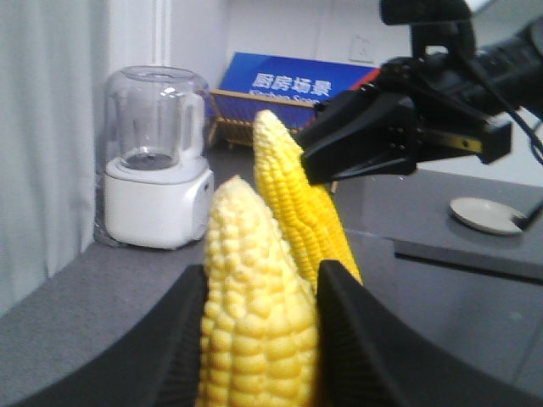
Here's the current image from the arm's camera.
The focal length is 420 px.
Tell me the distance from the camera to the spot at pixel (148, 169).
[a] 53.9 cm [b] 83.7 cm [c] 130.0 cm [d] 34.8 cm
[b]
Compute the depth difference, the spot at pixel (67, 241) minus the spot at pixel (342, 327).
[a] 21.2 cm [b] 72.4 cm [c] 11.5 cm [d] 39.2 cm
[b]
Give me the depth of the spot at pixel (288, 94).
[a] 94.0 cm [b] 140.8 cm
[b]
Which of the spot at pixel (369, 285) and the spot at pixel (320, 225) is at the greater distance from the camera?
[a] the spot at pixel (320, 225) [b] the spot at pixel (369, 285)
[b]
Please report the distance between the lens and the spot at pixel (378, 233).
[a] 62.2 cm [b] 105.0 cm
[b]
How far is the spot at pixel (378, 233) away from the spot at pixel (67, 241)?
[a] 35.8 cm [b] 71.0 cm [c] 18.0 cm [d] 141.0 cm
[b]
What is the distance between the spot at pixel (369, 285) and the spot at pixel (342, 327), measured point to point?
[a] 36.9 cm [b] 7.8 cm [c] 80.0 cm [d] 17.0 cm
[c]
